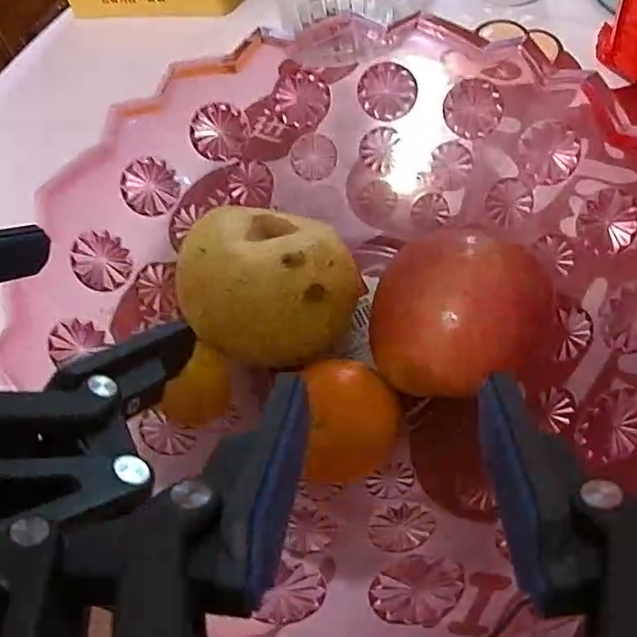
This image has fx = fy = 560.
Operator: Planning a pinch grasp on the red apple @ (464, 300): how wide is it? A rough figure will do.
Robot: 6 cm wide.
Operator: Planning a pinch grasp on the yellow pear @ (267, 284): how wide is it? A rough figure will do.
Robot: 7 cm wide.
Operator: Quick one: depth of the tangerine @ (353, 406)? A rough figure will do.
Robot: That's 18 cm.
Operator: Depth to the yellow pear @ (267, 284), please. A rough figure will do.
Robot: I'd say 19 cm.
